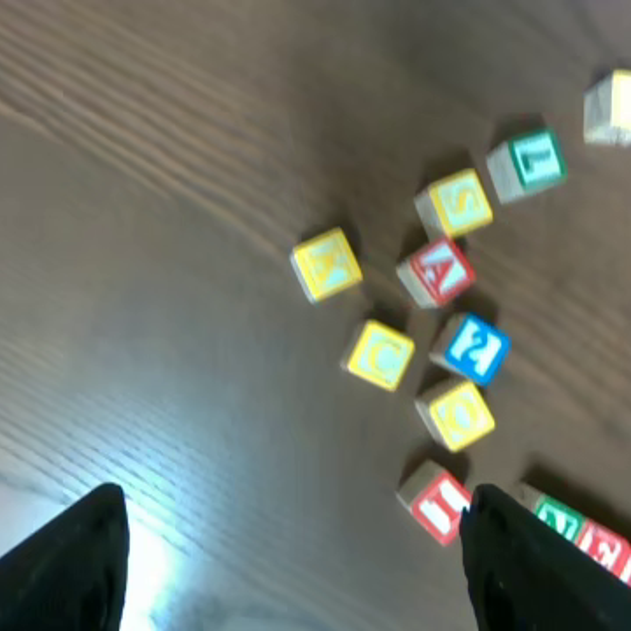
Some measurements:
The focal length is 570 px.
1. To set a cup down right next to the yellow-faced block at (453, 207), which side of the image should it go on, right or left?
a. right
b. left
a.
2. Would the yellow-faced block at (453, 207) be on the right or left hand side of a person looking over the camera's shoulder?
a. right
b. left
a.
